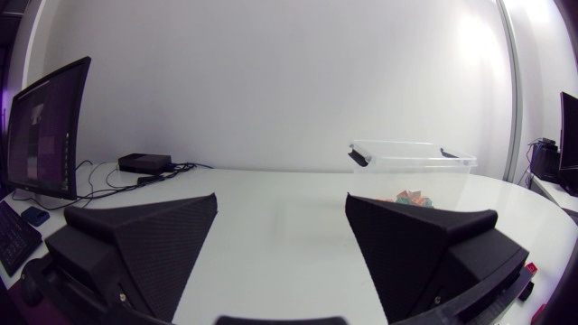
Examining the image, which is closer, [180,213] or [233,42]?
[180,213]

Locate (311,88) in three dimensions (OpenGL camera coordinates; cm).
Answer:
(11.6, 22.5, -74.9)

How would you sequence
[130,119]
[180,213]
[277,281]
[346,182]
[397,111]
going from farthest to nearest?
1. [130,119]
2. [397,111]
3. [346,182]
4. [277,281]
5. [180,213]

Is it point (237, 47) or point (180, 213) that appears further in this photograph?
point (237, 47)

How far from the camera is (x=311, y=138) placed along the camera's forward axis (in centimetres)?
78.7

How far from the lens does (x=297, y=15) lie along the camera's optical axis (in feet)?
2.265

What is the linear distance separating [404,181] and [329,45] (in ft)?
1.983

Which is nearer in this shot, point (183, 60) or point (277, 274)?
point (277, 274)

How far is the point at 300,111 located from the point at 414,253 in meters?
0.742

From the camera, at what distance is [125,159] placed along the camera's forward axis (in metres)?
0.697

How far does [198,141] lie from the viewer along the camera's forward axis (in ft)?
2.680

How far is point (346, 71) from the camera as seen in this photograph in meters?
0.728

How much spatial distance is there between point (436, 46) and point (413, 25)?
154 millimetres

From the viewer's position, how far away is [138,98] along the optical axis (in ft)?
2.607

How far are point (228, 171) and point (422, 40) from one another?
40.67 inches

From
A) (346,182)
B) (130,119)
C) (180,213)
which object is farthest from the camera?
(130,119)

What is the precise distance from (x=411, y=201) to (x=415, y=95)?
2.009 ft

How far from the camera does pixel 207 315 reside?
186 millimetres

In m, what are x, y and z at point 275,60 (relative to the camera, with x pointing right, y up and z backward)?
(-0.021, 0.334, -0.735)

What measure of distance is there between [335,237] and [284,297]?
18.3 cm

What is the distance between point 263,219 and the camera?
45.0 centimetres

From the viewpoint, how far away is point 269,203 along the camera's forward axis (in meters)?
0.533

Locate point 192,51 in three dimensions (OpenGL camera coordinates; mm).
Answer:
(-370, 406, -739)
